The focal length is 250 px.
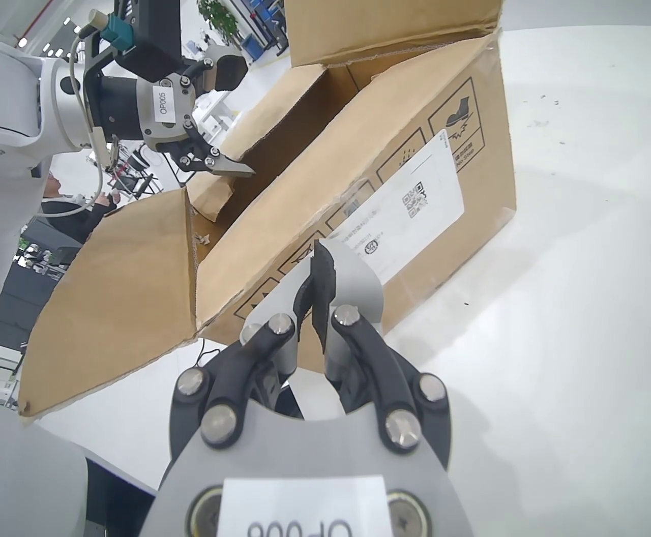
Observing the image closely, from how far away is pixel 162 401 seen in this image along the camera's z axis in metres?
1.395

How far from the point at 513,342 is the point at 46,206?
232.7 centimetres

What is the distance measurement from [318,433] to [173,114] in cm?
28.3

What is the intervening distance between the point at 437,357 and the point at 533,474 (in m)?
0.091

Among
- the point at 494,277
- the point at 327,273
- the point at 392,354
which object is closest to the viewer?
the point at 392,354

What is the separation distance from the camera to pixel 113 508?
13.93 inches

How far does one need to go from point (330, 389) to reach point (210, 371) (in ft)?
0.627

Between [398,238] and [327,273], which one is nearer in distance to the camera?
[327,273]

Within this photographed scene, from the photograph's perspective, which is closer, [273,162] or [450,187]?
[450,187]

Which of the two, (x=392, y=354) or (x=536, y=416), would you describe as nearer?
(x=392, y=354)

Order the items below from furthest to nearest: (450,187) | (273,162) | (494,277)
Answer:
(273,162), (494,277), (450,187)

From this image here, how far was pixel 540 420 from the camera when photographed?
14.2 centimetres

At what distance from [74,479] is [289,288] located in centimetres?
44.5

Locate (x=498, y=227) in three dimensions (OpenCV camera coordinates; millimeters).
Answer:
(165, -30, 207)

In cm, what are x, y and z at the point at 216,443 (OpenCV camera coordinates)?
(-2.1, 4.0, 5.2)

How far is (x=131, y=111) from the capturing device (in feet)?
0.699

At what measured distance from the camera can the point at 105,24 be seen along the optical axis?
4.96 inches

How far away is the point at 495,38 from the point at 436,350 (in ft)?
0.686

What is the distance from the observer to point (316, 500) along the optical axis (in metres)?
0.046

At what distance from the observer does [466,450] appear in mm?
158

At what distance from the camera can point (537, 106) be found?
0.243 m

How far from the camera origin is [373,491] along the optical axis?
0.047 meters

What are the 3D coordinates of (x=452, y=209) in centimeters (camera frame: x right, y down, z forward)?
(9.9, -3.7, 16.9)
